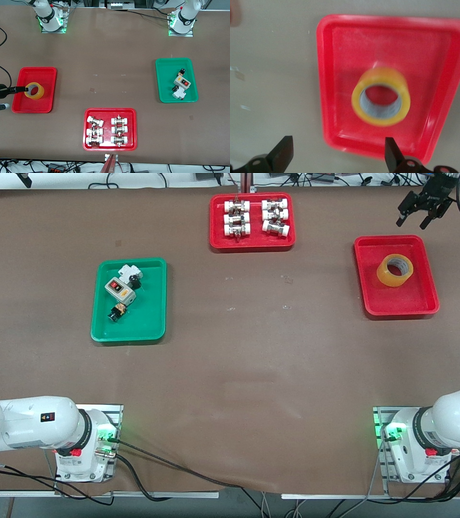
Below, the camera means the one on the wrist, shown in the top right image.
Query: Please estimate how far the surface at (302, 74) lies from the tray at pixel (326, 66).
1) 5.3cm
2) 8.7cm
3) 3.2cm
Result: 2)
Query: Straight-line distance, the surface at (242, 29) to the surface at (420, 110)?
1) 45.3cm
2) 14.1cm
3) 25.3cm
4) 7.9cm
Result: 1)
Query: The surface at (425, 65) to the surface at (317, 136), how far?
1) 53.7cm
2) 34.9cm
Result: 2)
